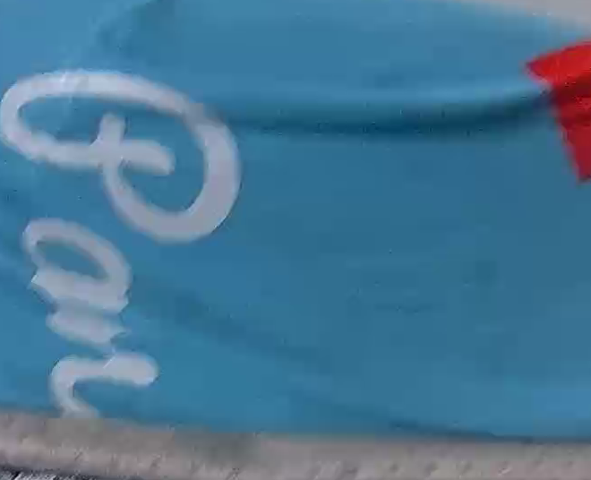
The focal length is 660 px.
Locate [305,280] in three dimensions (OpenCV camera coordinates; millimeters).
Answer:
(3, 13, 222)

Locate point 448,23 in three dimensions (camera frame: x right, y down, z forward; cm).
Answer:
(5.9, -8.3, 23.9)

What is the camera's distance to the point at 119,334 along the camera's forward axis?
0.717 ft

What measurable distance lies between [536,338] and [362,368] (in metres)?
0.066

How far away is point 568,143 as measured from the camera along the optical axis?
0.757ft

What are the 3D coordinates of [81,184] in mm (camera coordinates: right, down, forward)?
(-71, -20, 217)

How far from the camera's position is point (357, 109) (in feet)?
0.734

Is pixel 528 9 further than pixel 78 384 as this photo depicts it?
Yes

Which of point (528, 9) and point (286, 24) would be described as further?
point (528, 9)

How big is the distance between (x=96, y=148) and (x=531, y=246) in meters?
0.153

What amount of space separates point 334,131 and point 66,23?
0.335 ft

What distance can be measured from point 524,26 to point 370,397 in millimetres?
156

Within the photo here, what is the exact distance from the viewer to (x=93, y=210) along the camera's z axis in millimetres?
218

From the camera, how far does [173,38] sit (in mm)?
225

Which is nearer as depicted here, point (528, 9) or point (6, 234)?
point (6, 234)

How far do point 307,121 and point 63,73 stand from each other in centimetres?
8.5

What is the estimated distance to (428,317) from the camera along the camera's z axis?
225mm

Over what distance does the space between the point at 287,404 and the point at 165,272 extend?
0.199 feet

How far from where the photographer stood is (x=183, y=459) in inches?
7.99

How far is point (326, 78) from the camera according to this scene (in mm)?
226

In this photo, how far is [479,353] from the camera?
0.743 ft
